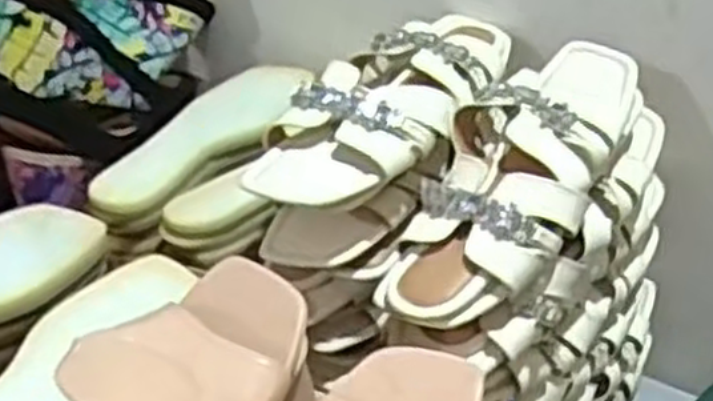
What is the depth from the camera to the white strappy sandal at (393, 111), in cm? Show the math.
Edge pixels: (254, 193), (498, 28)
Real size across the view ≈ 20.6 cm
Size in pixels = sqrt((498 - 254)^2 + (193 - 28)^2) = 295 px
Focal length ≈ 1000 px
Distance = focal length * real size / size in pixels = 1000 * 20.6 / 295 = 69.8 cm
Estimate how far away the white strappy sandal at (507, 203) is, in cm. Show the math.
Edge pixels: (578, 41), (451, 330)
Real size across the view ≈ 20.4 cm
Size in pixels = sqrt((578 - 451)^2 + (330 - 41)^2) = 316 px
Distance = focal length * real size / size in pixels = 1000 * 20.4 / 316 = 64.6 cm
